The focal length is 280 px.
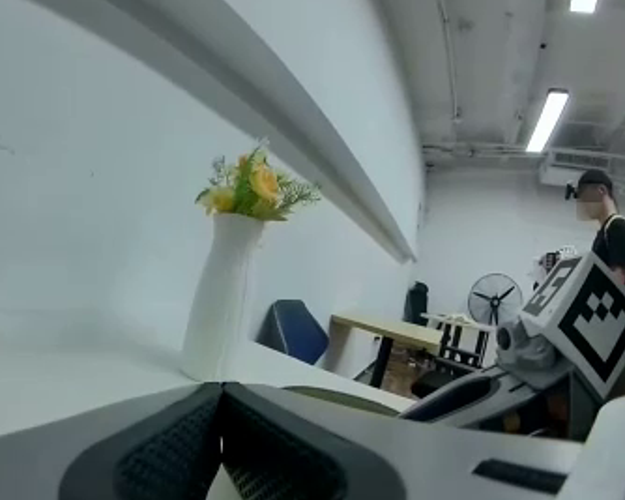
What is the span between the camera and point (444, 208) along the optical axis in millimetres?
4687

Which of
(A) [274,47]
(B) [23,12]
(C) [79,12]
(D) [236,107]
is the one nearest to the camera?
(B) [23,12]

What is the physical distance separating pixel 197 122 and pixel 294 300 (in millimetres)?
853

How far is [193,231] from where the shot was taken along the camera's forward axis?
26.90 inches

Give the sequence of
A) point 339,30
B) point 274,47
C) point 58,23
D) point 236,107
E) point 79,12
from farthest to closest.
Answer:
point 339,30
point 236,107
point 274,47
point 79,12
point 58,23

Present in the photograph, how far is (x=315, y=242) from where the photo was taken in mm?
1391

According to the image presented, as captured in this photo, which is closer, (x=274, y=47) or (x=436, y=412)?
(x=436, y=412)

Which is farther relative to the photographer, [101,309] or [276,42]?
[276,42]

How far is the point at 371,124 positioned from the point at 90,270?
154.3 centimetres

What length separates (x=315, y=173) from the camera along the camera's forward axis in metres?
1.329

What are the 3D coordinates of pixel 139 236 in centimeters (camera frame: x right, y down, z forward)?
(-37.3, -2.8, 53.6)

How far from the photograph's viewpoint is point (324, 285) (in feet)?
5.186

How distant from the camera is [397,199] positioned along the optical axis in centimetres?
239.6

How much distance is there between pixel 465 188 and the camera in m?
4.603

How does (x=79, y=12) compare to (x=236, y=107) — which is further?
(x=236, y=107)

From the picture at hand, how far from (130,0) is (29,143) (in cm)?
41.7

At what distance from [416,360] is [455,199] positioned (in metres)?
2.642

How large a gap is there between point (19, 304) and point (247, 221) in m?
0.435

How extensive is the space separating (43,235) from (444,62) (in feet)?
11.075

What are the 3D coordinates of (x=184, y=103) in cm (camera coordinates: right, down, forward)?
(-30.1, -37.3, 60.4)

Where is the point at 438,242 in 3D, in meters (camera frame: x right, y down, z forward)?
(2.029, -0.110, 4.654)

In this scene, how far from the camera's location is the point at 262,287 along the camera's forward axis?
3.350 feet

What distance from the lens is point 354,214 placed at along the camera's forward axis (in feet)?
6.311
